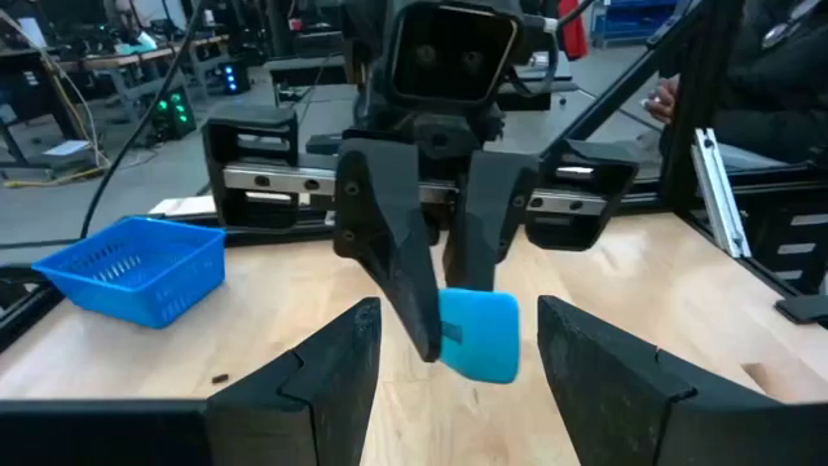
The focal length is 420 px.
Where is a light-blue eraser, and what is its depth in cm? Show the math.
Location: (479, 312)
Edge pixels: (479, 291), (479, 379)
Apparent span = 379 - 291 = 88 px
Physical span ≈ 2.0 cm
Depth = focal length × physical span / apparent span = 420 × 2.0 / 88 = 9.5 cm
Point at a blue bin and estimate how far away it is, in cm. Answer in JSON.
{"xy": [133, 273], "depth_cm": 47.2}
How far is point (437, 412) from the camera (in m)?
0.292
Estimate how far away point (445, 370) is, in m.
0.324
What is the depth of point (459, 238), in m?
0.144
